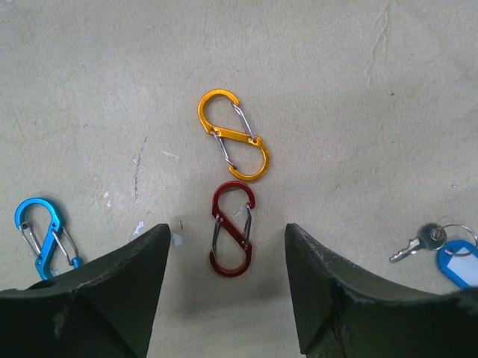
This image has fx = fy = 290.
is the red clip near (241,238) thinner than 3 centimetres across
[1] No
[2] Yes
2
real length of the red clip near (241,238)?
[1] 3.6 centimetres
[2] 5.1 centimetres
2
What is the depth value of the orange clip near (219,133)?
[1] 15.0 centimetres
[2] 10.0 centimetres
1
The blue tag near (460,270) — depth?
[1] 10.3 centimetres
[2] 34.8 centimetres
[3] 23.2 centimetres
[4] 15.4 centimetres
4
